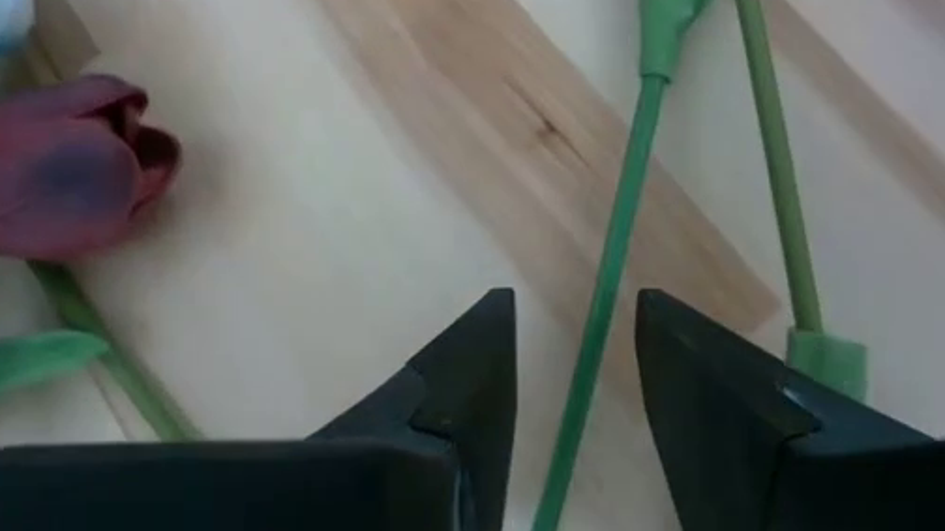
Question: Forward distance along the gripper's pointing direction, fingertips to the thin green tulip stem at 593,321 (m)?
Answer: The thin green tulip stem at 593,321 is 0.012 meters ahead.

